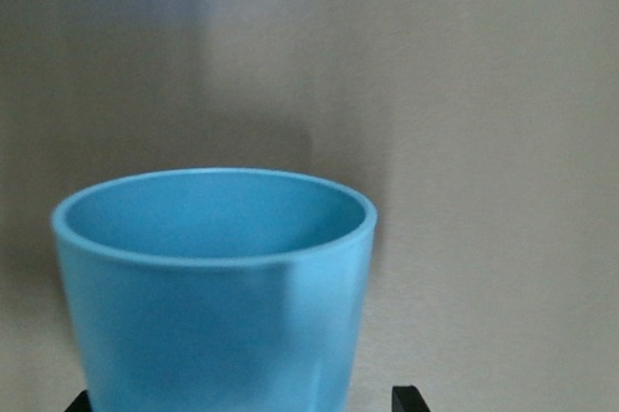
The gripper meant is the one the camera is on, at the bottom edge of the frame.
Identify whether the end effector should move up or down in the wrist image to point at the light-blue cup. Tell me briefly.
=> Up in the wrist-cam view.
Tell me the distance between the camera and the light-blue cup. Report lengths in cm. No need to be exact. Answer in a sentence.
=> I'd say 10 cm.
